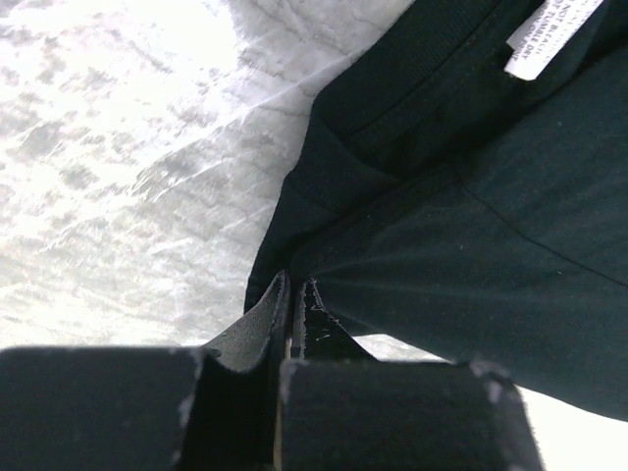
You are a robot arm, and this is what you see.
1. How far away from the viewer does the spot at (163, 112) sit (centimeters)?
~12.5 cm
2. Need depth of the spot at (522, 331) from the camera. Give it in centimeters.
~21.1 cm
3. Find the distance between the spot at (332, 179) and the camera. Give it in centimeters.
~14.0 cm
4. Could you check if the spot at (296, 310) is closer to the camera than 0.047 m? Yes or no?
no
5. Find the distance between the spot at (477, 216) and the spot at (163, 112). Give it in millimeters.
~124 mm
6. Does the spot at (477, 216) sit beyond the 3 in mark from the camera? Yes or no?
yes
